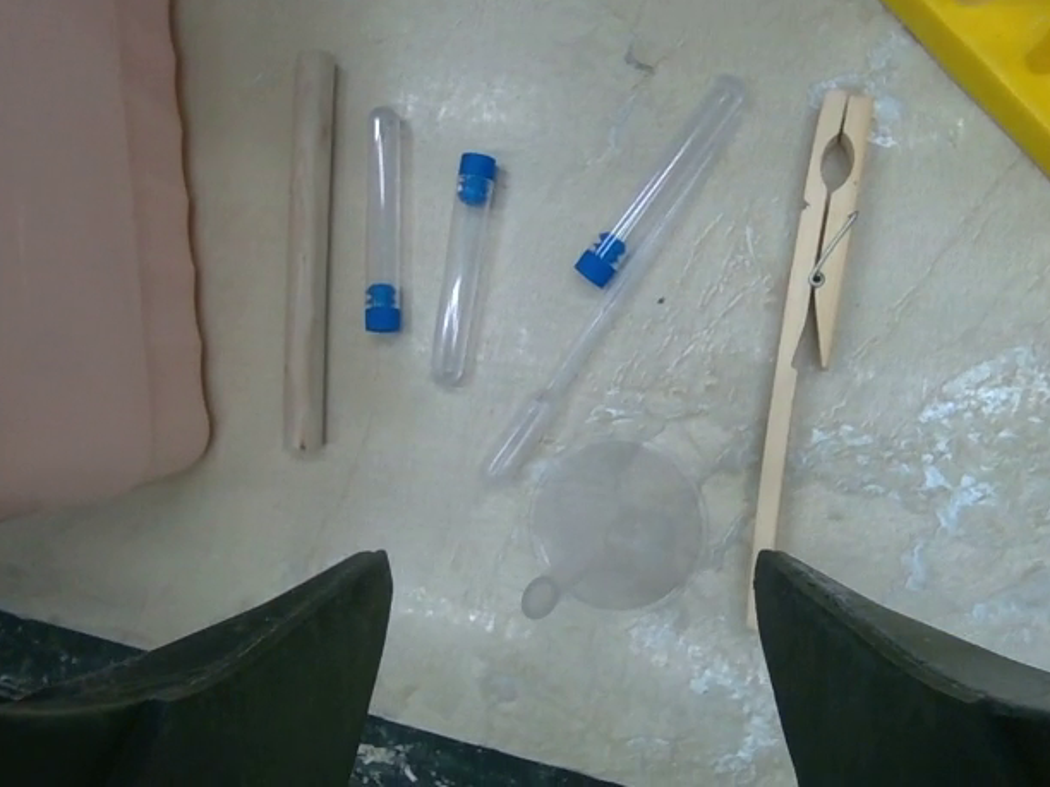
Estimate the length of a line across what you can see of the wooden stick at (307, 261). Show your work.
Actual size ≈ 15.4 cm
Opposite edges: (302, 453), (314, 52)
Size in the image = √((314 − 302)² + (453 − 52)²) = 401 px
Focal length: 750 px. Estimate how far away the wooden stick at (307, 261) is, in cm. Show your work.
Depth = focal length × actual size / size in the image = 750 × 15.4 / 401 = 28.8 cm
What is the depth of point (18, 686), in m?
0.32
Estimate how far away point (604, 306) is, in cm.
26.6
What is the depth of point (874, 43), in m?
0.25
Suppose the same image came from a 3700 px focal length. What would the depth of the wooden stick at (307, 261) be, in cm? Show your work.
Depth = focal length × actual size / size in the image = 3700 × 15.4 / 401 = 142.1 cm
